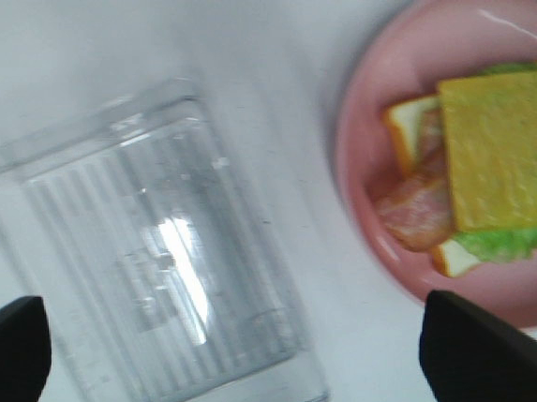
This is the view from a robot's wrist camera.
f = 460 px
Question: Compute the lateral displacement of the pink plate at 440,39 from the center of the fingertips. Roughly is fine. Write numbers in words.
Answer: right thirteen centimetres

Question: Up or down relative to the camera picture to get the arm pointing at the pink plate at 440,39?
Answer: up

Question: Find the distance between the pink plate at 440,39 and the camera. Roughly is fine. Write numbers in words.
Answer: twenty-nine centimetres

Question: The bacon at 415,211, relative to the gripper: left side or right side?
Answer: right

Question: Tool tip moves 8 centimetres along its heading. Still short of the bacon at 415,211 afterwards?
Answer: yes

